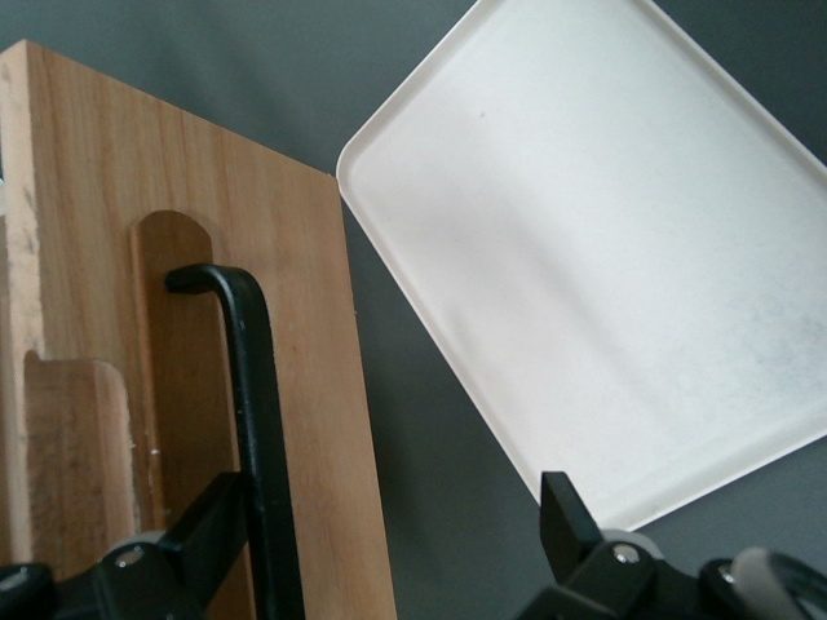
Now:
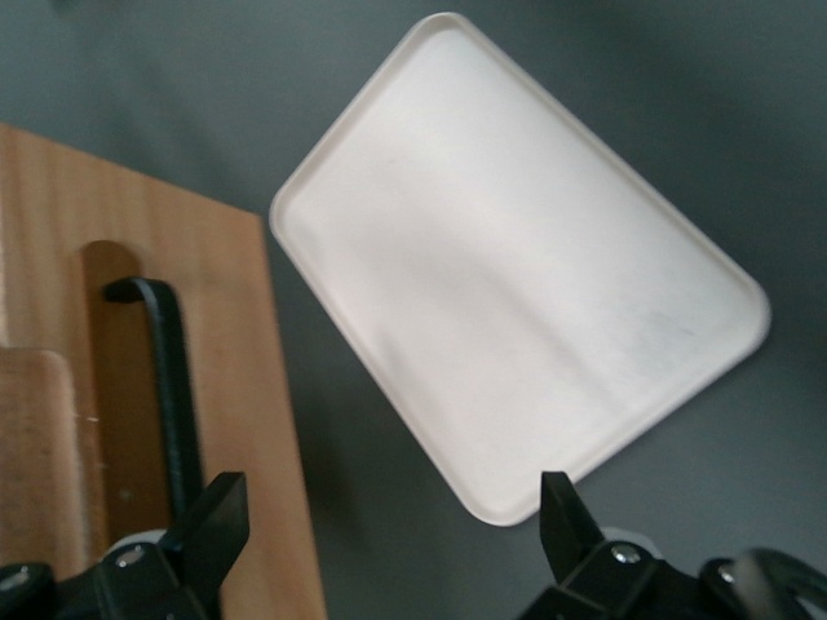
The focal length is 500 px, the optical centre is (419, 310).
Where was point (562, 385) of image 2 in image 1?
[674, 393]
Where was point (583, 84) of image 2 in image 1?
[743, 28]
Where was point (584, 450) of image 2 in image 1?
[694, 469]
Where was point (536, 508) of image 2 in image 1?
[629, 526]
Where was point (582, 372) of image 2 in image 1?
[700, 380]
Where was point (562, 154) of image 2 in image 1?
[704, 116]
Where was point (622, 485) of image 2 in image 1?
[737, 513]
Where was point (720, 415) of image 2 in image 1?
out of view
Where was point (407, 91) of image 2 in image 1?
[509, 28]
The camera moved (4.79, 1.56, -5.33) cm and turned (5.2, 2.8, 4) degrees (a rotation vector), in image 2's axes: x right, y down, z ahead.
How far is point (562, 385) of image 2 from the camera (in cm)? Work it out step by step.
Same point in image 1: (674, 393)
Lens distortion: small
Without the rotation = (674, 393) rotated by (-5.2, -2.8, -4) degrees = (655, 421)
Parallax in x = 655 - 562 = 93 px
Pixels from centre = 655 - 419 = 236 px
Depth = (focal length * move right - pixels from centre * move ahead) / parallax = (500 * 4.79 - 236 * (-5.33)) / 93 = (2395 - (-1257.88)) / 93 = 3652.88 / 93 = 39.3 cm
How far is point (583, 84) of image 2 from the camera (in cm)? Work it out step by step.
Same point in image 1: (743, 28)
Lens distortion: small
Without the rotation = (743, 28) rotated by (-5.2, -2.8, -4) degrees = (678, 73)
Parallax in x = 678 - 583 = 95 px
Pixels from centre = 678 - 419 = 259 px
Depth = (focal length * move right - pixels from centre * move ahead) / parallax = (500 * 4.79 - 259 * (-5.33)) / 95 = (2395 - (-1380.47)) / 95 = 3775.47 / 95 = 39.7 cm
